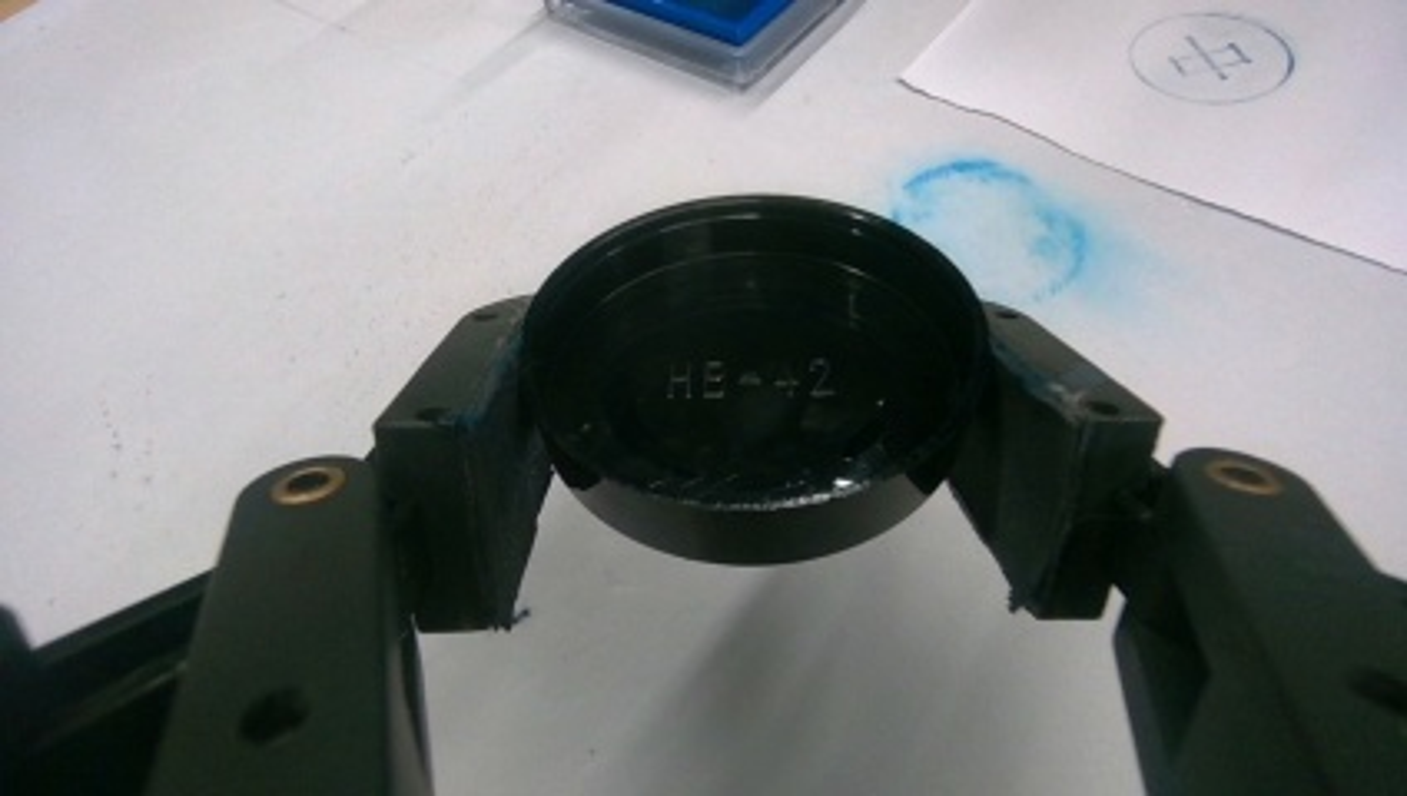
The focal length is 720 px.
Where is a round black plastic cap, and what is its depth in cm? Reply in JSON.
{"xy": [754, 333], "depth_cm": 10.3}
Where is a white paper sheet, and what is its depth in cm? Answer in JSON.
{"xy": [1239, 101], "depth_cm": 18.6}
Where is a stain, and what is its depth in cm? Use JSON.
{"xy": [970, 203], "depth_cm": 18.0}
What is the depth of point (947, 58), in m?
0.211
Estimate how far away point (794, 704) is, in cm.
12.6
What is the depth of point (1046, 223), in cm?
17.4
